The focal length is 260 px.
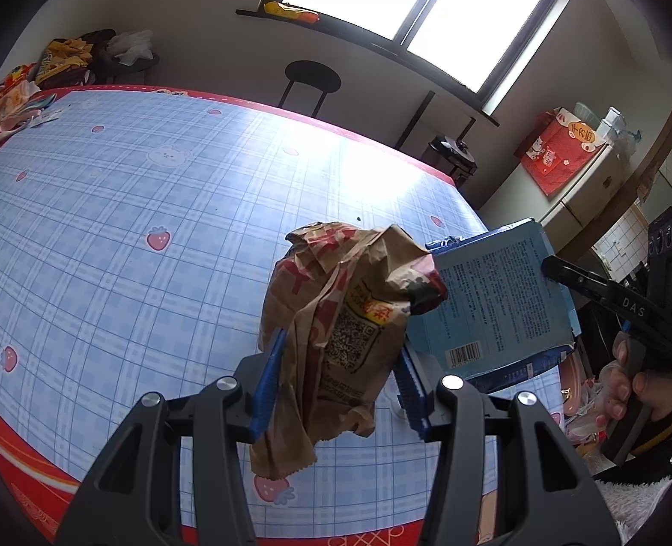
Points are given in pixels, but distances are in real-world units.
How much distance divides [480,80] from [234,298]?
1.86m

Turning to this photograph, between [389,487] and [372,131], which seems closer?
[389,487]

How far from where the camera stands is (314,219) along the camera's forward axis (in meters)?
0.31

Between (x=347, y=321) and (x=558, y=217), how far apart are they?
5.534 feet

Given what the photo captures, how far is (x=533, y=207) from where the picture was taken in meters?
1.26

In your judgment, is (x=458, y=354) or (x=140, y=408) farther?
(x=458, y=354)

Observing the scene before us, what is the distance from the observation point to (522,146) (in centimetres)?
130.5

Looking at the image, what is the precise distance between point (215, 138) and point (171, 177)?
11.7 centimetres

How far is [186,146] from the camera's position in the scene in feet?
0.99

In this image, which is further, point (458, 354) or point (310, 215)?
point (310, 215)

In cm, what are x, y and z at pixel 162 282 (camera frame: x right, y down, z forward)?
(-14.9, 0.9, 19.1)

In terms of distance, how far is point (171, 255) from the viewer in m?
0.21

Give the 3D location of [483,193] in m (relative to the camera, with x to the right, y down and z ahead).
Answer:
(1.117, -0.601, 1.718)

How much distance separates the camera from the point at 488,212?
1611 millimetres

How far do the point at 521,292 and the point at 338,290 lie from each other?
177mm

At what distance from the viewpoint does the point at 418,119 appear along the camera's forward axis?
124.9cm

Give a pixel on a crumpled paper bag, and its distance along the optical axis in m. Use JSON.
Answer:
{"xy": [338, 320], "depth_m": 0.101}

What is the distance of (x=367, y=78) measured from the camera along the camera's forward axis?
3.404ft
